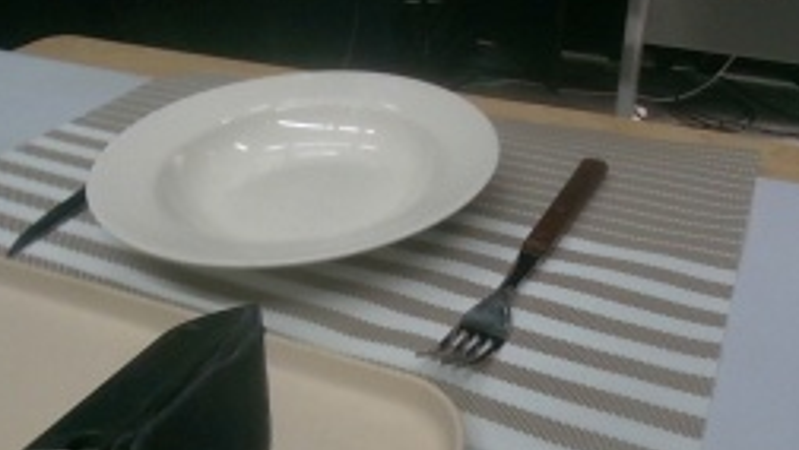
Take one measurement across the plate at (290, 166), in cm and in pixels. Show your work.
Real span ~ 20.6 cm
Edge pixels: (90, 197), (495, 140)
Span in pixels = sqrt((495 - 90)**2 + (197 - 140)**2) = 409 px
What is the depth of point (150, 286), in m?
0.34
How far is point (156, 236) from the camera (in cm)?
31.5
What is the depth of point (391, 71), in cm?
178.4
